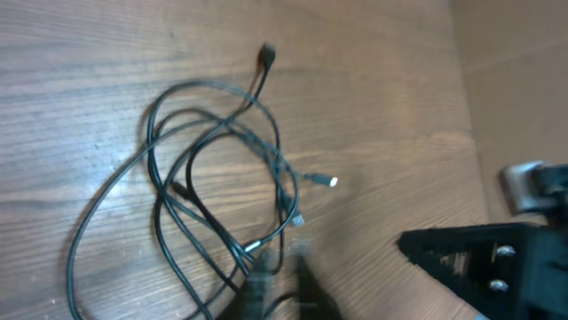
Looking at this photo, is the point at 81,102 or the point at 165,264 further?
the point at 165,264

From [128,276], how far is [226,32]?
0.272m

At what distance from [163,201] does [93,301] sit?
94 mm

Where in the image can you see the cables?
[213, 177]

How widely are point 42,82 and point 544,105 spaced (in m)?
0.903

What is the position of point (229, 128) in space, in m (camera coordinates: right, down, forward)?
(-0.062, -0.036, 0.323)

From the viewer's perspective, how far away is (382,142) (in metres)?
0.503

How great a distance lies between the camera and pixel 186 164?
0.288m

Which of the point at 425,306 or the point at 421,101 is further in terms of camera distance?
the point at 421,101

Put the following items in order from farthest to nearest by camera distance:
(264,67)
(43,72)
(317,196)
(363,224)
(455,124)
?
(455,124) → (363,224) → (317,196) → (264,67) → (43,72)

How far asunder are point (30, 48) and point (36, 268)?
16.8 cm

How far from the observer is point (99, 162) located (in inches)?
9.55

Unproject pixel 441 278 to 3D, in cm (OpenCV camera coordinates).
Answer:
(10.7, 8.1, 19.6)

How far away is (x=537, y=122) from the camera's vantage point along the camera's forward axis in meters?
0.669

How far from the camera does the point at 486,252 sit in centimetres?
18.9

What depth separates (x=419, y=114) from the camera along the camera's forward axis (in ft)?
1.971

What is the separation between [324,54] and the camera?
1.433ft

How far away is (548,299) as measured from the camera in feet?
0.561
